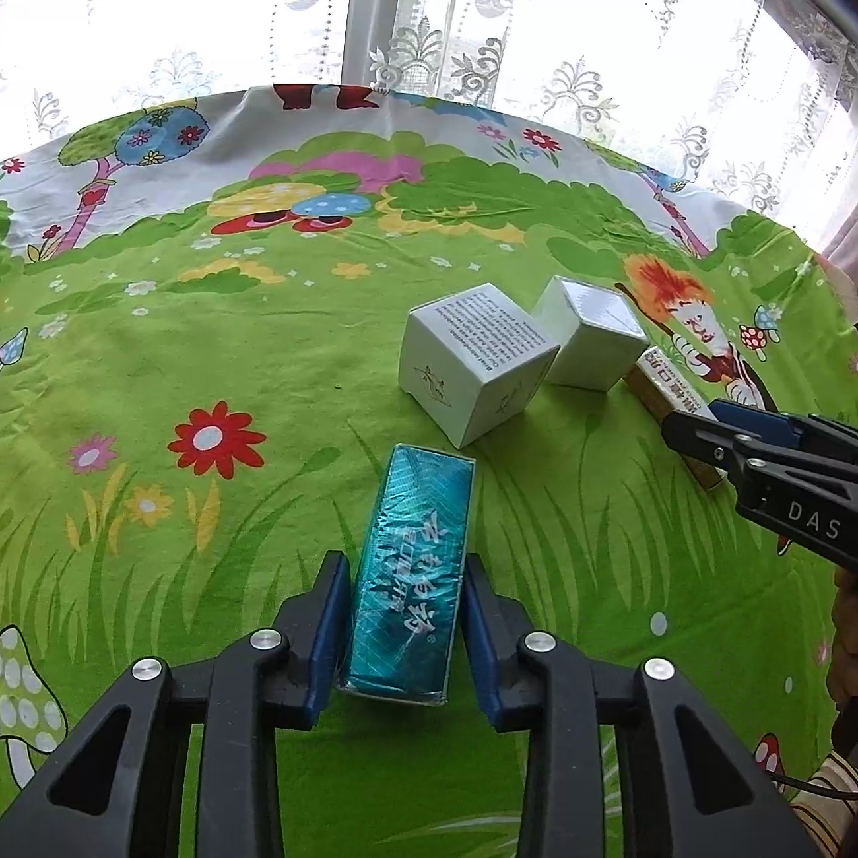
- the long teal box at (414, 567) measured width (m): 0.026
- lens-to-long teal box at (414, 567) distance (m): 0.100
